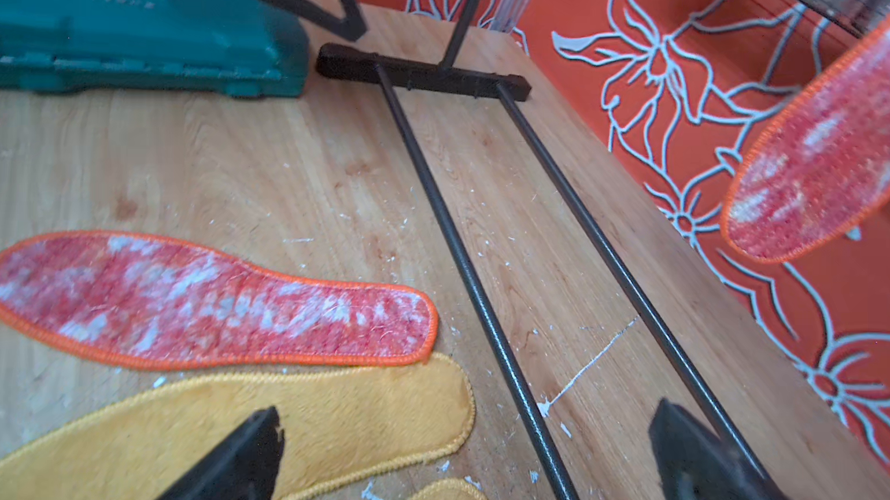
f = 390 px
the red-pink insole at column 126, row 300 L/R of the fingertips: left
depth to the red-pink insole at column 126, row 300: 22 cm
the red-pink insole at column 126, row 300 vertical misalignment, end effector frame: 5 cm down
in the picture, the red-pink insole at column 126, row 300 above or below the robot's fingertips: above
